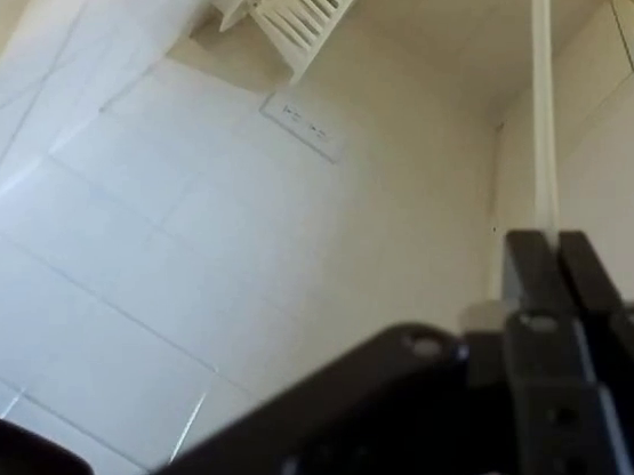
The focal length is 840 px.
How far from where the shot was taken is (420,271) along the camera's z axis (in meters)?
0.996

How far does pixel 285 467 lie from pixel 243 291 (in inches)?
27.87

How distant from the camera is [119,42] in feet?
2.385

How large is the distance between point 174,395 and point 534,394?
0.598 m

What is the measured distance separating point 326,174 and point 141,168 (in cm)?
26.0

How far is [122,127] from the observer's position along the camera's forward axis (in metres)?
0.877

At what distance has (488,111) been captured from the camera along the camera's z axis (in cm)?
145.4

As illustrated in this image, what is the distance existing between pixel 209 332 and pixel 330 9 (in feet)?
1.610

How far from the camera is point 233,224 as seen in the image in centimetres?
86.4

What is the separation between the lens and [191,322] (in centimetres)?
73.8

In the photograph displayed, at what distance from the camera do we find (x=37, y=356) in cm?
63.3

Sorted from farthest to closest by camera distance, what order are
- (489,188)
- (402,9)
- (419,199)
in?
(402,9)
(489,188)
(419,199)

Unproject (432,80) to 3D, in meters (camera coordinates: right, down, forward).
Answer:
(0.202, -0.275, 1.436)

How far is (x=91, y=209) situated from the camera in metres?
0.767

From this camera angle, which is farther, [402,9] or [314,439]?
[402,9]

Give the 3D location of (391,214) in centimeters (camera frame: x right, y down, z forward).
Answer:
(9.4, -3.0, 104.4)

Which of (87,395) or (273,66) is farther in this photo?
(273,66)

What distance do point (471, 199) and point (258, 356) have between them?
1.794 feet

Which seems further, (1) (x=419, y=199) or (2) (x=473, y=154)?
(2) (x=473, y=154)

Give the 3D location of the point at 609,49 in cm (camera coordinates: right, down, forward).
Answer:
(41.3, -26.5, 113.6)

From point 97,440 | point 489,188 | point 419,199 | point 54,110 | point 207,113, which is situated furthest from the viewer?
point 489,188

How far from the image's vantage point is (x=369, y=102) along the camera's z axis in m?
1.235

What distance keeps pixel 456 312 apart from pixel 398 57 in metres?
0.592
